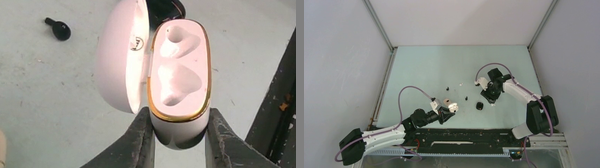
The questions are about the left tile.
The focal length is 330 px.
How far back from the lens is the open white charging case at (178, 74)? Tell me briefly.
=> Its depth is about 119 mm.
Camera-to-surface at (159, 165) range? Tell me briefly.
=> Maybe 261 mm.
What's the range from the camera to the surface at (286, 14)? Tell me briefly.
=> The camera is 398 mm from the surface at (286, 14).
Is the surface at (94, 140) less than 590 mm out from the lens?
=> yep
How far away from the viewer does the surface at (241, 135) sit? Tell me briefly.
=> Around 290 mm.
